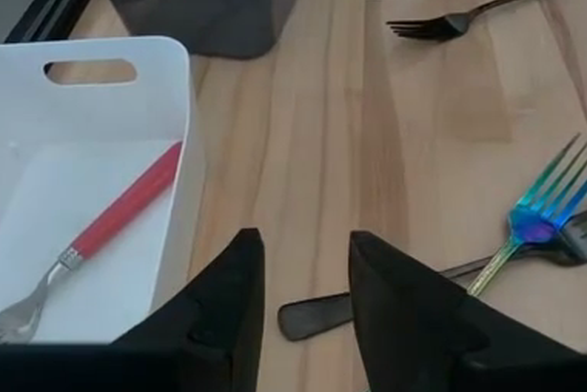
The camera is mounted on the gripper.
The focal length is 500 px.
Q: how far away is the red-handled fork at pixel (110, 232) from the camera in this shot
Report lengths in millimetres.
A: 283
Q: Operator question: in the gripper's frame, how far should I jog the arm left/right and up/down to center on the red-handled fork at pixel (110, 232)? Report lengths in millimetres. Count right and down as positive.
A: (-103, 73)
